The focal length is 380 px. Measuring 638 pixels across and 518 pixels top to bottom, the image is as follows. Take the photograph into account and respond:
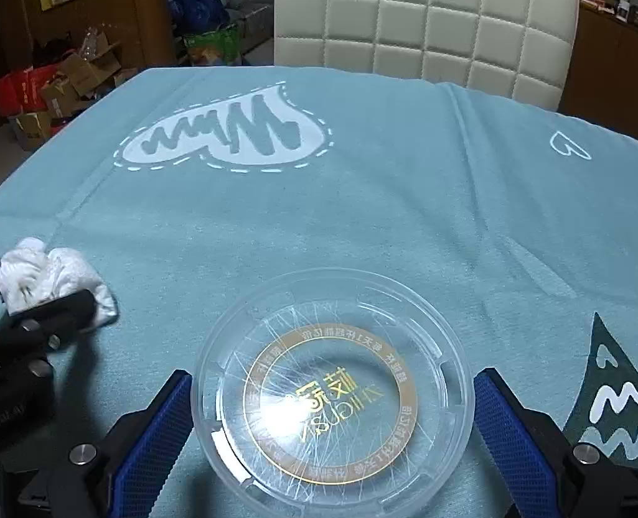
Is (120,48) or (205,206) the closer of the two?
(205,206)

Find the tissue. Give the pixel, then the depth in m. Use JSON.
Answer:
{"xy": [50, 283], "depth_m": 0.138}

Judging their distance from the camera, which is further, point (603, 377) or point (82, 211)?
point (82, 211)

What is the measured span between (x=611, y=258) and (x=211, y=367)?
225 mm

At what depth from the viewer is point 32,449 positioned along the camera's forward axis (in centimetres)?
11.1

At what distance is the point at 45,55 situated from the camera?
1577mm

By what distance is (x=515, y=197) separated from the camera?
0.220m

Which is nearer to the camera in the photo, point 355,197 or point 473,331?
point 473,331

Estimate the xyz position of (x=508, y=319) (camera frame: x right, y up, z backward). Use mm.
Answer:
(85, -27, -157)

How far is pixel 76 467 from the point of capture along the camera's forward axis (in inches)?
2.44

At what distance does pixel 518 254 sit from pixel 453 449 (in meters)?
0.121

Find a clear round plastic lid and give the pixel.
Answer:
(333, 405)

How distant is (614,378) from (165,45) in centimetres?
228.5

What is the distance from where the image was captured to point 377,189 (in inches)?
8.64

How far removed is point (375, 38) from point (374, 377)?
0.453m

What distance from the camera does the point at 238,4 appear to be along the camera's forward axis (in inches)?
102.17

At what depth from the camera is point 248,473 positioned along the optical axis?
0.329 feet

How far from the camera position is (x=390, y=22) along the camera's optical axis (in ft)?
1.357

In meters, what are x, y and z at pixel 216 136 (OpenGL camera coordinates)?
(-0.076, 0.092, -0.270)
